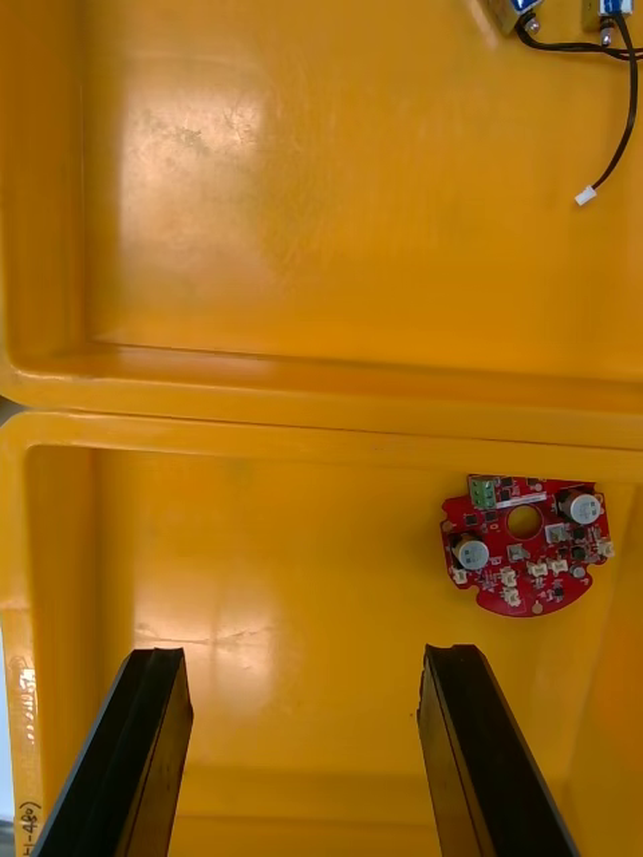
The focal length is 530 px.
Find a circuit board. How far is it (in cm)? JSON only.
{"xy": [482, 537], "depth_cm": 29.0}
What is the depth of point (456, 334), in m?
0.272
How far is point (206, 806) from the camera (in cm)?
34.3
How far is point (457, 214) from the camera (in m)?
0.258
